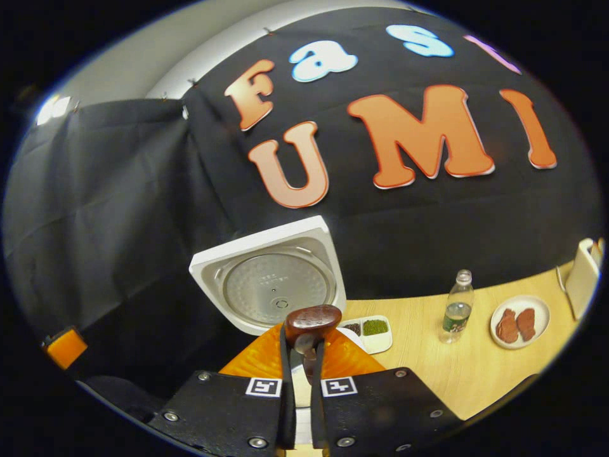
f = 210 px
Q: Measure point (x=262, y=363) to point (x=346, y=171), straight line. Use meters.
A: 0.624 meters
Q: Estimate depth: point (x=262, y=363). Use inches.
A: 3.2 inches
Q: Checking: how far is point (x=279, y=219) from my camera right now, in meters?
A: 0.850 meters
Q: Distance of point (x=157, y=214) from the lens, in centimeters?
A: 67.0 centimeters
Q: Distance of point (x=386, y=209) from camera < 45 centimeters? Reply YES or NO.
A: NO
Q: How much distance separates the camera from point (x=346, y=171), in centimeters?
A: 61.4 centimeters
